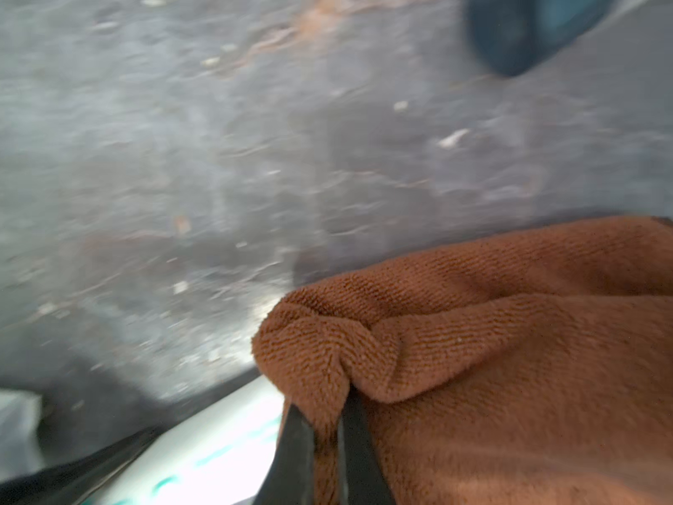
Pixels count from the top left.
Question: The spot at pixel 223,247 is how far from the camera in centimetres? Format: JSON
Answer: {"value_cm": 11}

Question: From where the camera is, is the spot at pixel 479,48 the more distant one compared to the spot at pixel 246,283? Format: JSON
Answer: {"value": false}

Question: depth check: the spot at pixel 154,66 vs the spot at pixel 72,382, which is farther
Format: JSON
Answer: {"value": "spot at pixel 72,382"}

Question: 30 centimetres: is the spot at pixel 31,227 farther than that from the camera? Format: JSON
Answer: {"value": false}

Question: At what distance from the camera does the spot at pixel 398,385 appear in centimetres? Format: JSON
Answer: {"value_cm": 8}

